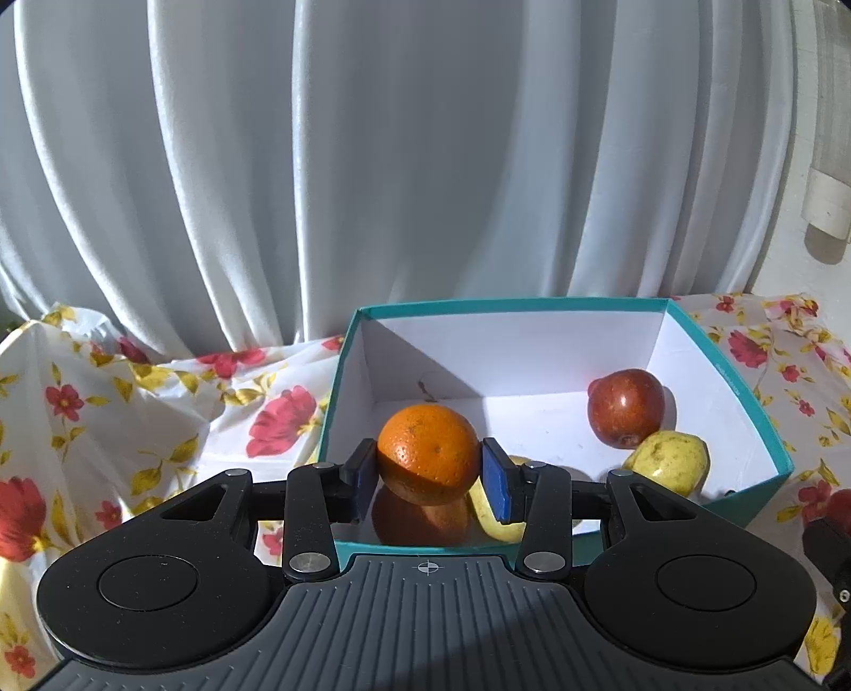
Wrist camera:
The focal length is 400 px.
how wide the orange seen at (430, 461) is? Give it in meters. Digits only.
0.03
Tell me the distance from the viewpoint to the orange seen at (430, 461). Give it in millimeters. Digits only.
124
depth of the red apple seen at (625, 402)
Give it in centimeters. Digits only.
29
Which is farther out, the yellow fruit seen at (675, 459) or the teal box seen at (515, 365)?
teal box
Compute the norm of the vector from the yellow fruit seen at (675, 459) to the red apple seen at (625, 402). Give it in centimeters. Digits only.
6
